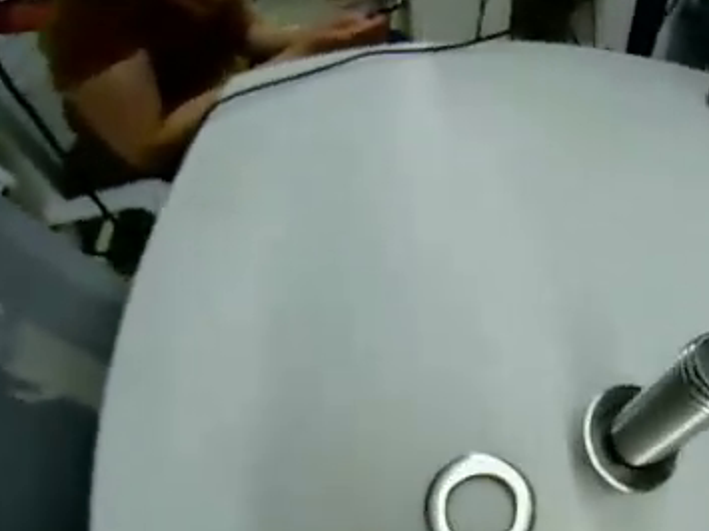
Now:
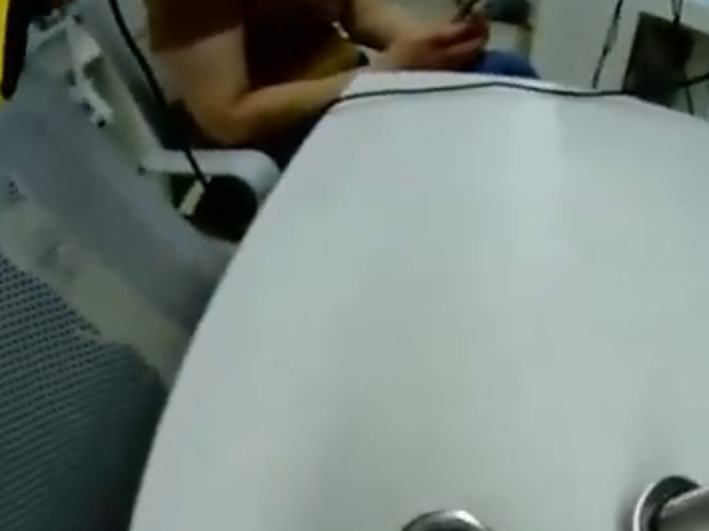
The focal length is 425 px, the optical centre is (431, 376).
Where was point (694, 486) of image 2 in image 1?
[642, 388]
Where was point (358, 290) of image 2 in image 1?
[262, 277]
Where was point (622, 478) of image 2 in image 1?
[562, 396]
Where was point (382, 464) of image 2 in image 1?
[316, 440]
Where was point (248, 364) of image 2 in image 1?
[170, 376]
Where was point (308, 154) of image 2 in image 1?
[195, 161]
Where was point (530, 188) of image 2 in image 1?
[417, 142]
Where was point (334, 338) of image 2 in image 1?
[246, 329]
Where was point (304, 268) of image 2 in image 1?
[207, 269]
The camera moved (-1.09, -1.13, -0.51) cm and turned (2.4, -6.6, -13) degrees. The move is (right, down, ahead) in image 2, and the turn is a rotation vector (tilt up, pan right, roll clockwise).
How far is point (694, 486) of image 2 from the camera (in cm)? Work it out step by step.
Match in image 1: (642, 388)
Lens distortion: too large to triangulate
Depth by eye ≈ 13.1 cm
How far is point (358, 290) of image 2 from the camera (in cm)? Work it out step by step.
Match in image 1: (262, 277)
Lens distortion: too large to triangulate
Depth by eye ≈ 19.3 cm
